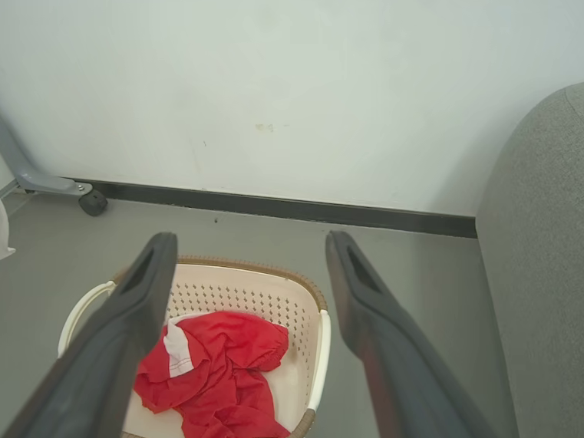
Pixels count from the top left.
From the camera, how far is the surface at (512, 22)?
Approximately 49.2 cm
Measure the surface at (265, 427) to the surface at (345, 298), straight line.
Approximately 43.5 cm
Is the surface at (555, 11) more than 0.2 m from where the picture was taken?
Yes
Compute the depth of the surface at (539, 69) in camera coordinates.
Approximately 51.6 cm
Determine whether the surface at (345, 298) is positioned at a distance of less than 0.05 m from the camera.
No
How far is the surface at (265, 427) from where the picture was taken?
Approximately 45.1 cm
